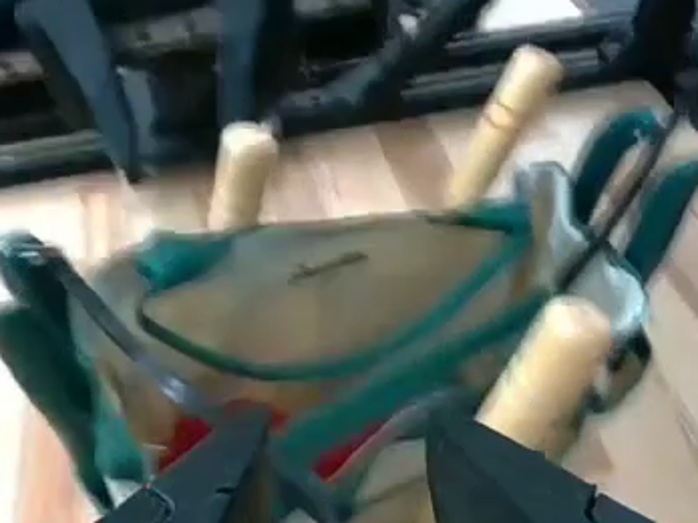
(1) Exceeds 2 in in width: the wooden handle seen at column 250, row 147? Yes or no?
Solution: no
